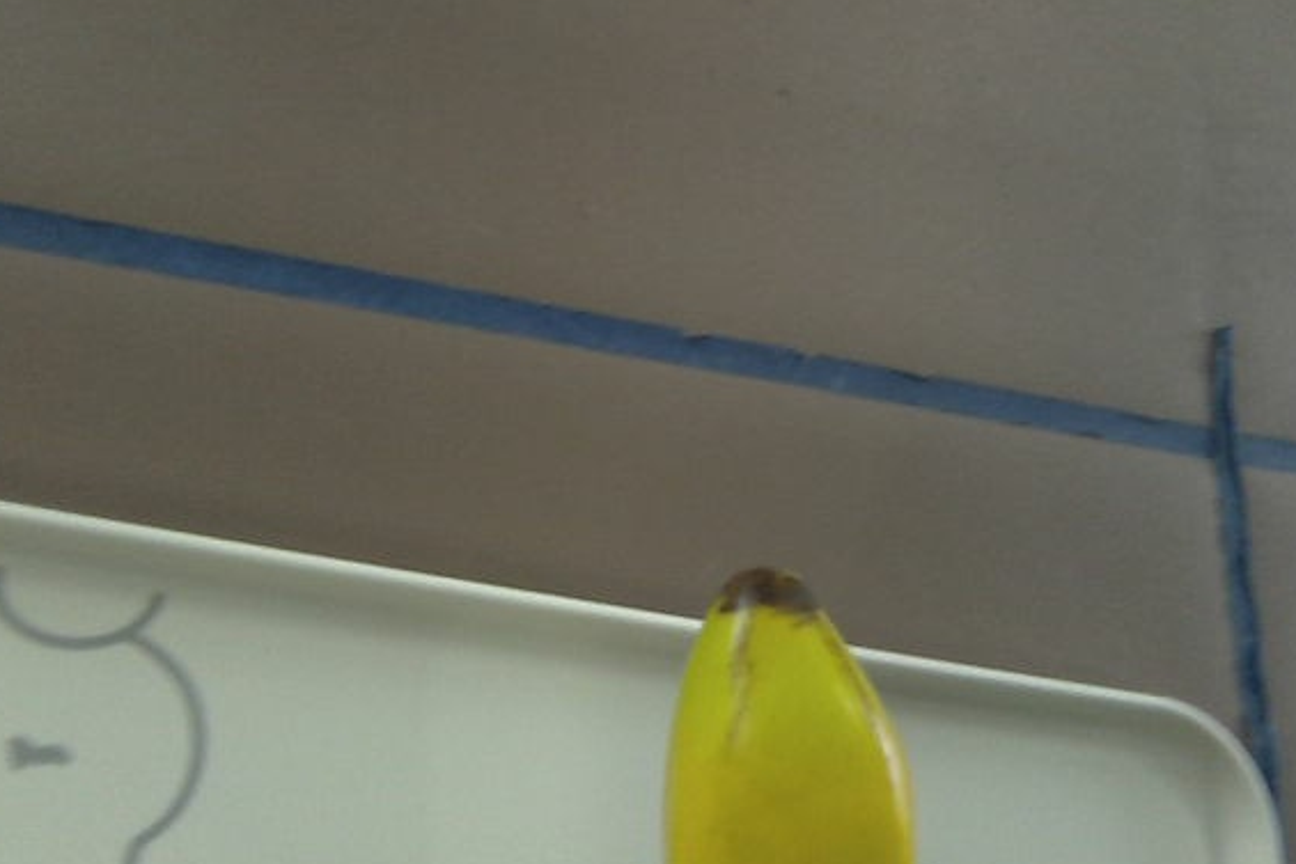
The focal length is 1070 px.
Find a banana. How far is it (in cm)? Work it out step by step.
Pixel: (790, 823)
Edges: (670, 742), (900, 742)
Apparent size = 900 - 670 = 230 px
True size ≈ 3.0 cm
Depth = focal length * true size / apparent size = 1070 * 3.0 / 230 = 14.0 cm
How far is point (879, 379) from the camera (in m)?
0.288
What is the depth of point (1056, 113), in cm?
33.4
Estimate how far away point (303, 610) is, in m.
0.223
